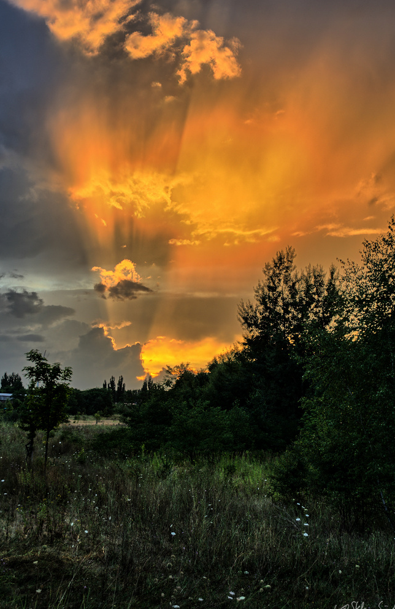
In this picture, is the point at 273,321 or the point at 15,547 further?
the point at 273,321

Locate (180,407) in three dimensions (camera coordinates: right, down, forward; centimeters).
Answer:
(-98, 579, 1934)

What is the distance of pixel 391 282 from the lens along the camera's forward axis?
877 cm

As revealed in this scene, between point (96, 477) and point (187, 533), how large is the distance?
17.4 feet

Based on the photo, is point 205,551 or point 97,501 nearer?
point 205,551

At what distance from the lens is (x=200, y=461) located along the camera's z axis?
1384 centimetres

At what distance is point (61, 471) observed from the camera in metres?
11.4

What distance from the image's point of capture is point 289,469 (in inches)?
337

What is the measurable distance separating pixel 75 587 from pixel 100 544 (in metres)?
1.21

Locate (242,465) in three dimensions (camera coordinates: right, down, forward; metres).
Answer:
(1.87, 6.71, 14.39)

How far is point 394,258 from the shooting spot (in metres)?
8.93

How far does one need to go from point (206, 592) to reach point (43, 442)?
16.2 m

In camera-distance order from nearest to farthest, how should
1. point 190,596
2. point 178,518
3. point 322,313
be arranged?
point 190,596, point 178,518, point 322,313

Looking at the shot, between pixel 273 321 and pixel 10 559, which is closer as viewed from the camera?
pixel 10 559

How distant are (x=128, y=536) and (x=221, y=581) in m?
1.77

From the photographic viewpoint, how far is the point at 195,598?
14.1 ft

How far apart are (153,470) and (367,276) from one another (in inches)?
330

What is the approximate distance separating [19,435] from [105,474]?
13697 mm

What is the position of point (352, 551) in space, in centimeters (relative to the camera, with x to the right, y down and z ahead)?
(260, 413, 584)

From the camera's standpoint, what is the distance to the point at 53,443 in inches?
762

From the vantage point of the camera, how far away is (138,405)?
2671 centimetres

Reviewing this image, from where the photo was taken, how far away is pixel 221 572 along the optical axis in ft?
16.3

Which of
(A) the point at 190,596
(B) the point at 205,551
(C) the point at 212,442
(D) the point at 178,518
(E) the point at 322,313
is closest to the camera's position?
(A) the point at 190,596
